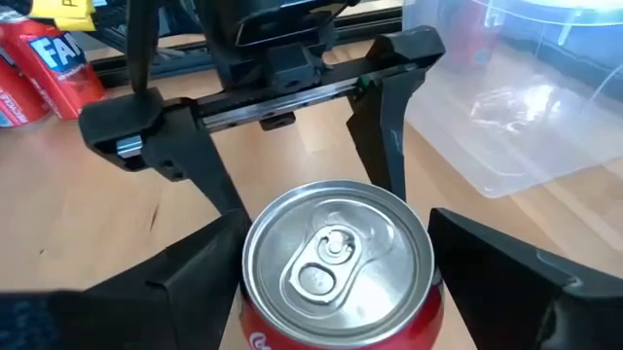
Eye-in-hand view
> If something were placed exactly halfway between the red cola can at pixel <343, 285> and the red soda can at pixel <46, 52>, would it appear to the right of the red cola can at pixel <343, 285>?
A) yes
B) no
B)
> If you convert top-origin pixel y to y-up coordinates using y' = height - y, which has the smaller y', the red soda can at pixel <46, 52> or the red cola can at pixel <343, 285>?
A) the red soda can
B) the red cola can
B)
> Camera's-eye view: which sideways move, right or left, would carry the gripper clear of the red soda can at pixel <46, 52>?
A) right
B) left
A)
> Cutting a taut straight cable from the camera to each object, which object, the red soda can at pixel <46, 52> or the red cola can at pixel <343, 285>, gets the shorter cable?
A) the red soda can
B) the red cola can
B)
